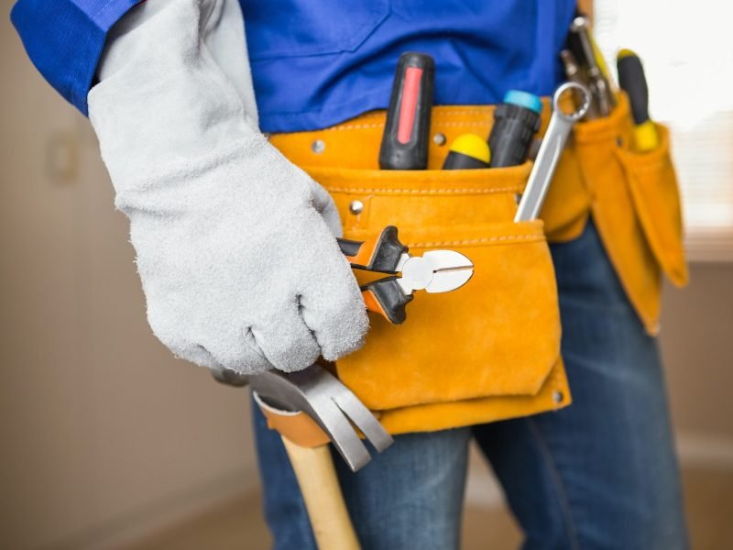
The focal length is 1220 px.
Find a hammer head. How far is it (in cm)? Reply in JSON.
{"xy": [322, 407], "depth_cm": 78.0}
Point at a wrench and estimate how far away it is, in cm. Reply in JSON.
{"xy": [551, 152], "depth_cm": 87.6}
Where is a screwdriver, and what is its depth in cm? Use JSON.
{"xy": [409, 115], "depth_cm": 80.9}
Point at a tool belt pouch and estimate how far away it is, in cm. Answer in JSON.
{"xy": [462, 324], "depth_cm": 81.5}
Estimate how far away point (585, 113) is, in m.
0.975
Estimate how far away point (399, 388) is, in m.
0.802
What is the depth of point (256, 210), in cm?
73.5
